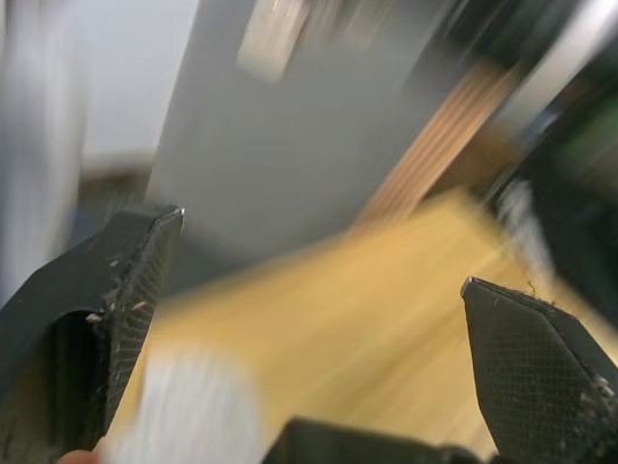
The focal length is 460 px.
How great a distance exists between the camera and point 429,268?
1.405ft

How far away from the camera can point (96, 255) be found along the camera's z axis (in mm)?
71

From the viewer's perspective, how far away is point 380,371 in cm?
33.0

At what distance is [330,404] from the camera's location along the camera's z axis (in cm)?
30.3

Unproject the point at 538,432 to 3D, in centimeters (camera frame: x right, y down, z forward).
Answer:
(3.8, 3.4, 7.6)

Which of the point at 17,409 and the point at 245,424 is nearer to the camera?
the point at 17,409

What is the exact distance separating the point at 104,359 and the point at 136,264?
0.01 meters

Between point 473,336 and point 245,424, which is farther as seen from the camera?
point 245,424

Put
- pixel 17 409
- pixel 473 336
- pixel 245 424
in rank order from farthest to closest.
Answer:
pixel 245 424, pixel 473 336, pixel 17 409

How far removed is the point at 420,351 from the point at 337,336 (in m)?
0.07

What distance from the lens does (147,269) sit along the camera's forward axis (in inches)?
2.95

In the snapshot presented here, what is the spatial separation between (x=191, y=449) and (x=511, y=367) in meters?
0.23

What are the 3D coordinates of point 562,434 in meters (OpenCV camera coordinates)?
(0.040, 0.032, 0.071)

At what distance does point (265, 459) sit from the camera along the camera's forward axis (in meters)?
0.07

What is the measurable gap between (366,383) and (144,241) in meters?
0.27

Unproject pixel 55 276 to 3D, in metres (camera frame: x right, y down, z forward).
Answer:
(-0.038, 0.007, 0.066)

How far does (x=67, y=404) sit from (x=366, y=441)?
45 millimetres

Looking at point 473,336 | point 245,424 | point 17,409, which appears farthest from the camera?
point 245,424

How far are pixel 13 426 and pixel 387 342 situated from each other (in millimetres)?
314

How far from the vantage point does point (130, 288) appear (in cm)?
6.7

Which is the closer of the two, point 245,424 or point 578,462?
point 578,462

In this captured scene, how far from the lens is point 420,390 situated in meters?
0.32

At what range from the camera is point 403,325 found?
0.37 meters
